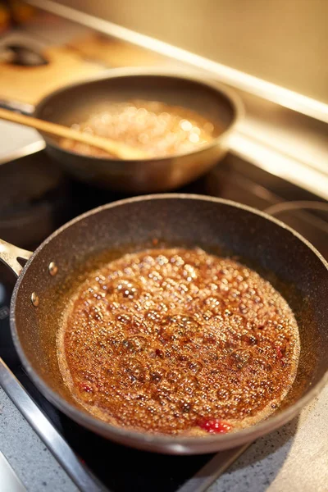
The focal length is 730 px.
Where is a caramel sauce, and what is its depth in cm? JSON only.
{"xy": [179, 343], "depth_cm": 65.7}
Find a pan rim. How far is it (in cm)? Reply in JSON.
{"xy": [153, 72], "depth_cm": 94.0}
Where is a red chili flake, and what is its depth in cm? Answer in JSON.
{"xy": [214, 425], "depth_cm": 60.4}
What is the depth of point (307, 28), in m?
0.817
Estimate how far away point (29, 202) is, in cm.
84.2
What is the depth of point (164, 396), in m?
0.623
